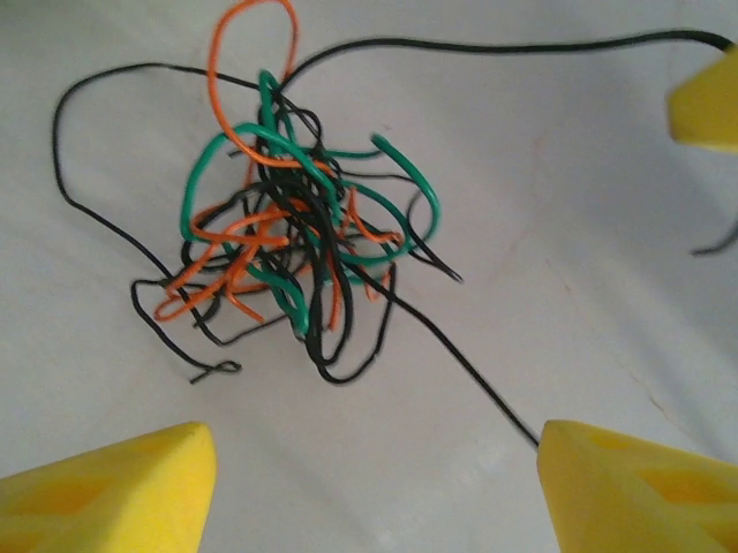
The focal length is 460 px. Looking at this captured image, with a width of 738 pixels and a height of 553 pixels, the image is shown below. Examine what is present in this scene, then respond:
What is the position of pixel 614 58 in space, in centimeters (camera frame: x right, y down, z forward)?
(14.2, -12.7, 26.2)

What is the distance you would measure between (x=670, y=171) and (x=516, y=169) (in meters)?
0.104

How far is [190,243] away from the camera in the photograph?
17.0 centimetres

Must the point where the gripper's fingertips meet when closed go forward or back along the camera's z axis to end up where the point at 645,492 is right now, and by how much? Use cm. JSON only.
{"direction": "back", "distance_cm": 3.0}

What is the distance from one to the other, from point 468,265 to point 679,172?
15.3 centimetres

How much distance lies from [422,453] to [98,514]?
0.474ft

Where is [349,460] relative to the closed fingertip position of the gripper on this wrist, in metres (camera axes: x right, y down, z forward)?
(-0.009, 0.038, 0.084)

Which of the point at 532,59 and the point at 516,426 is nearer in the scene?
the point at 516,426

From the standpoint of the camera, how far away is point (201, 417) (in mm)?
165

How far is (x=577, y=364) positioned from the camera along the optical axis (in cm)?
21.5

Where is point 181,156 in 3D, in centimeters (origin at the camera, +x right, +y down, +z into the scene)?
(-7.5, -4.8, 18.1)

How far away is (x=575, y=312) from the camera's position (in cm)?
22.1

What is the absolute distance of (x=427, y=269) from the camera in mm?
202

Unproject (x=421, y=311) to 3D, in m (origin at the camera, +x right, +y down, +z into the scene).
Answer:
(0.023, 0.016, 0.198)

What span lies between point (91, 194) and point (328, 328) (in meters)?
0.102

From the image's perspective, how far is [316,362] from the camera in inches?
6.89

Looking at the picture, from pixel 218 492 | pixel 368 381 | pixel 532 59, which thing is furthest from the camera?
pixel 532 59

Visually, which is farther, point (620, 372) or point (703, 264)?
point (703, 264)

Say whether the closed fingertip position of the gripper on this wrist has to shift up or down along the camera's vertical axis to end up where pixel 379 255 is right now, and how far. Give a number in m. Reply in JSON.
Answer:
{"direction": "up", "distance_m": 0.044}

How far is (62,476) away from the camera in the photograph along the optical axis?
0.072m

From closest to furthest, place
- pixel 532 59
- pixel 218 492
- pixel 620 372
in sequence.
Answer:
pixel 218 492, pixel 620 372, pixel 532 59

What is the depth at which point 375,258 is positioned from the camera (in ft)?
0.604

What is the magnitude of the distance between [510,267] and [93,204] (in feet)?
0.582

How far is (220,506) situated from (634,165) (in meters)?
0.263

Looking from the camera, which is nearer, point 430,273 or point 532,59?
point 430,273

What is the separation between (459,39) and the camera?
0.760 ft

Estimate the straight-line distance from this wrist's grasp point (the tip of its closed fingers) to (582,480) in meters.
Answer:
0.039
